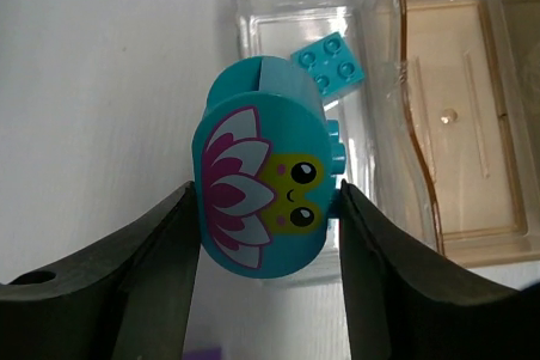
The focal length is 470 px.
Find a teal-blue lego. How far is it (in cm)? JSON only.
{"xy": [329, 60], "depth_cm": 26.4}
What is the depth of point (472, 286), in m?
0.072
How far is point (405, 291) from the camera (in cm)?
6.9
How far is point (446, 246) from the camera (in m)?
0.263
